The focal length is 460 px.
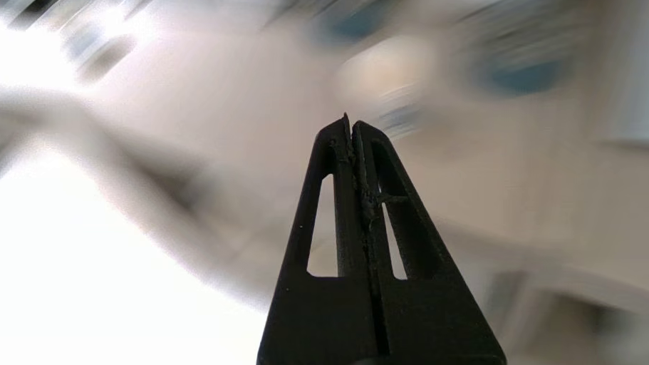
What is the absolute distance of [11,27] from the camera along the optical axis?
971mm

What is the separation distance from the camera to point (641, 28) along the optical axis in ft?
1.72

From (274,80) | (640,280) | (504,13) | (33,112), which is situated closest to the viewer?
(640,280)

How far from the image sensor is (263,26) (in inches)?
29.49

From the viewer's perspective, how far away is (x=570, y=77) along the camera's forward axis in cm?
54.8

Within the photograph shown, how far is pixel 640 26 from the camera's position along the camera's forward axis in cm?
52.4

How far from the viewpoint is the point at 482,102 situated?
0.56m

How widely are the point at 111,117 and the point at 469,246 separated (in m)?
0.57

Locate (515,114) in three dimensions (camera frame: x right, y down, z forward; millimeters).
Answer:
(221, -80, 544)

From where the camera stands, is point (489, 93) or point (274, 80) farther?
point (274, 80)

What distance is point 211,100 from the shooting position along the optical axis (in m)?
0.69

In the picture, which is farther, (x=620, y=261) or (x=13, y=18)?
(x=13, y=18)

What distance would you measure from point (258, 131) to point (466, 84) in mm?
277

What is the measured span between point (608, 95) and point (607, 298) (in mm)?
210

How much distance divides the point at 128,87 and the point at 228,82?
0.614 ft

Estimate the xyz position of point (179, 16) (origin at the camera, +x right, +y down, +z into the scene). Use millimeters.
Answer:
(-265, -303, 825)

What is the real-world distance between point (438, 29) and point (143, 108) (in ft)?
1.50

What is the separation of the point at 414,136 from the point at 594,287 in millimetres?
242

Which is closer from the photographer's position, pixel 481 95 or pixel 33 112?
pixel 481 95

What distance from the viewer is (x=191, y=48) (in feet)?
2.52

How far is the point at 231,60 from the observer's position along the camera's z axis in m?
0.72

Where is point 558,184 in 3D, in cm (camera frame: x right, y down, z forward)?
(23.9, 0.1, 48.2)

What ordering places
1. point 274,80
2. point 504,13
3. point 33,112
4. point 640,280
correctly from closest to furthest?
point 640,280 → point 504,13 → point 274,80 → point 33,112
